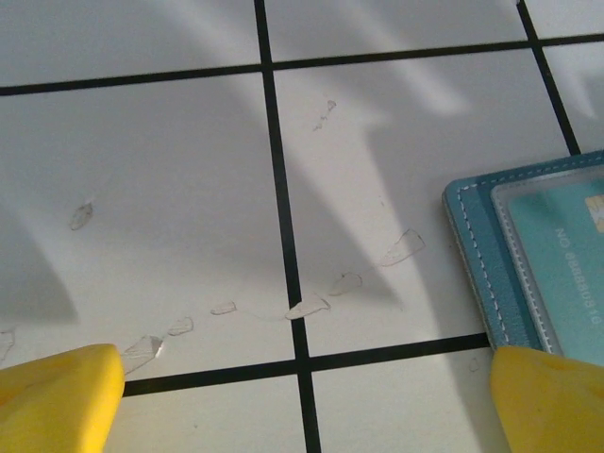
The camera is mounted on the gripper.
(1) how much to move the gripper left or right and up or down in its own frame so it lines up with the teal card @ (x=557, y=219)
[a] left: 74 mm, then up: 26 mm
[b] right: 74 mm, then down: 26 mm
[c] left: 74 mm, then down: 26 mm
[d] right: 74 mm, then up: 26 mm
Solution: d
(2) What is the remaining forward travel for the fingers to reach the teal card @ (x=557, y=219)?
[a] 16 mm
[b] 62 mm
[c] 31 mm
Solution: c
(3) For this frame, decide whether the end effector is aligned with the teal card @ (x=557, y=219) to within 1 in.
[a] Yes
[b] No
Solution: b
